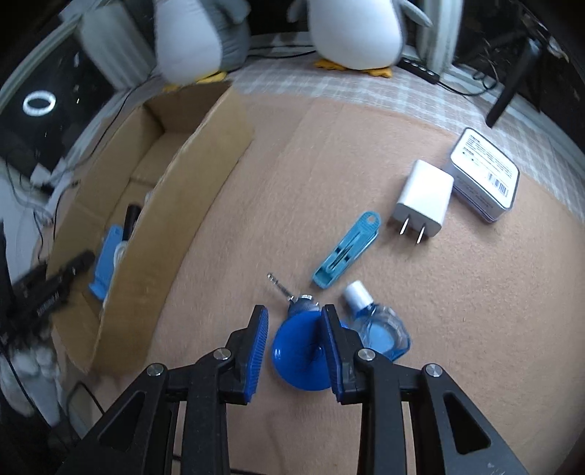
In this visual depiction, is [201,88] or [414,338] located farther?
[201,88]

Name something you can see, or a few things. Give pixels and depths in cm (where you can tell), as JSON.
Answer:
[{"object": "white wall plug", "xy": [424, 199], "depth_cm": 12.9}, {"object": "light blue clip-like case", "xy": [347, 250], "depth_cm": 13.3}, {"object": "small clear bottle", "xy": [376, 325]}, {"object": "white tin", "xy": [482, 173]}, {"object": "cardboard box", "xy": [190, 171], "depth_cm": 13.7}, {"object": "tan mat", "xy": [475, 311], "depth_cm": 12.0}]

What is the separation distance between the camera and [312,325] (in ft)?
0.400

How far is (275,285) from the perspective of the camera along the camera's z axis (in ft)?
0.505

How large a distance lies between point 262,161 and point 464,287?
0.194 m

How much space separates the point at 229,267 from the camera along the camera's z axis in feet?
0.538

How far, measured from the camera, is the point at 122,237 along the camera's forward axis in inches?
7.13

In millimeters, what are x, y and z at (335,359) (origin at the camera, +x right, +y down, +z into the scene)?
(15, 38, 75)

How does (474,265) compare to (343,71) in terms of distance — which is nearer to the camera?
(474,265)

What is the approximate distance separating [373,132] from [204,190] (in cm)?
15.8

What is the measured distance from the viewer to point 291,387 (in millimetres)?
131

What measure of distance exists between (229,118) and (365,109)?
138 millimetres

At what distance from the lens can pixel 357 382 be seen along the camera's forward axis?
6.6cm

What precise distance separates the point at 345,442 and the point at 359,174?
202 millimetres

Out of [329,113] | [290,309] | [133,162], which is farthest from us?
[133,162]

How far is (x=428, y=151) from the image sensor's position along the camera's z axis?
16.4cm

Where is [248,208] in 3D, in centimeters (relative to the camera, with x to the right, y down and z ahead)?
(-3.7, -3.6, 17.6)

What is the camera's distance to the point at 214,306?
15.7 cm
